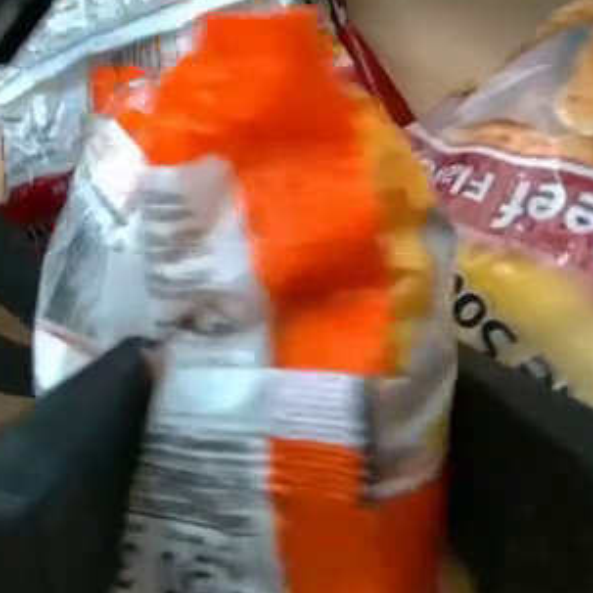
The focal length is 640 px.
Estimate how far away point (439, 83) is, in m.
0.165
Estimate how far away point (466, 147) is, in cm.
12.4
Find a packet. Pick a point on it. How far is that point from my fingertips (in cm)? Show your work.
Where the fingertips would meet: at (285, 372), depth: about 10.9 cm
Packet: at (251, 243), depth: about 8.2 cm
Ahead = object depth - fingertip depth = 8.2 - 10.9 = -2.7 cm
Right of the fingertips: about -0.7 cm
Down from the fingertips: about -2.1 cm
Total distance = sqrt(ahead^2 + right^2 + down^2) = sqrt((-2.7)^2 + (-0.7)^2 + (-2.1)^2) = 3.5 cm
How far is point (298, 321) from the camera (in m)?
0.082
